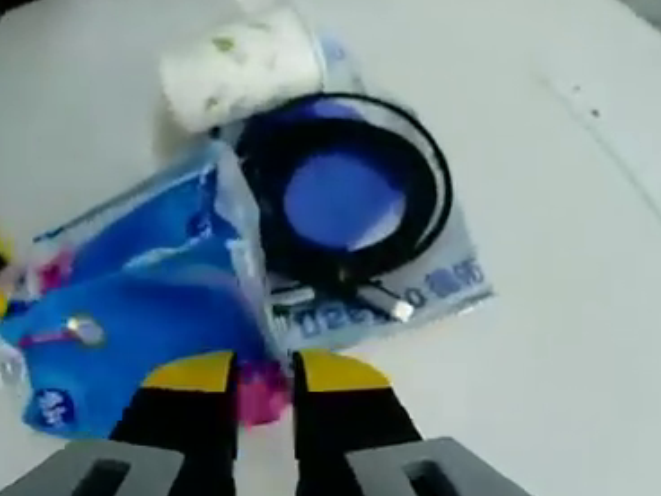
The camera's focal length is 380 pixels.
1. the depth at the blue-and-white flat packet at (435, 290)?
Its depth is about 0.165 meters.
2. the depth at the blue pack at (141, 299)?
Its depth is about 0.118 meters.
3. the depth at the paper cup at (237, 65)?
Its depth is about 0.169 meters.
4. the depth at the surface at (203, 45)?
Its depth is about 0.165 meters.
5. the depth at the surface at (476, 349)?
Its depth is about 0.167 meters.
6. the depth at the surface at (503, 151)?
Its depth is about 0.235 meters.
